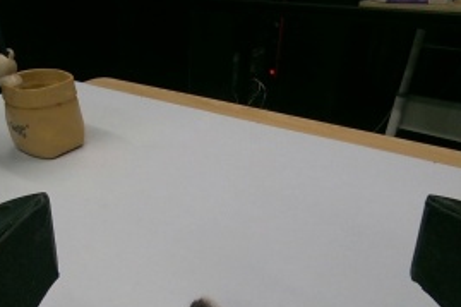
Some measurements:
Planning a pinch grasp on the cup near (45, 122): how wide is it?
approximately 7.5 centimeters
